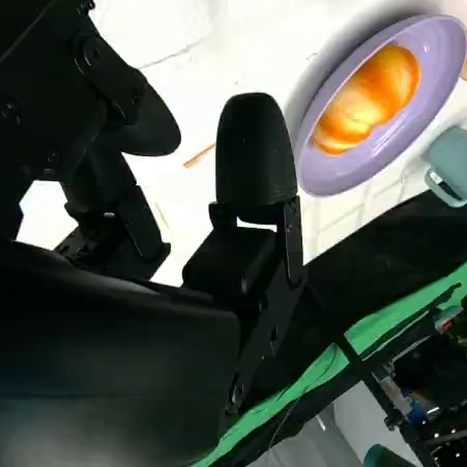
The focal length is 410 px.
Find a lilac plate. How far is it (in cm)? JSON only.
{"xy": [440, 62], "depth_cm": 38.0}
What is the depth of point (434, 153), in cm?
55.0
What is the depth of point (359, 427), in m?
1.648
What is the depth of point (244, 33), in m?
0.248
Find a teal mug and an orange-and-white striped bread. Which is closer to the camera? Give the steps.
Teal mug: at (465, 169), depth ≈ 52.2 cm
Orange-and-white striped bread: at (370, 96), depth ≈ 31.2 cm
Comparison: 31.2 < 52.2
Closer: orange-and-white striped bread
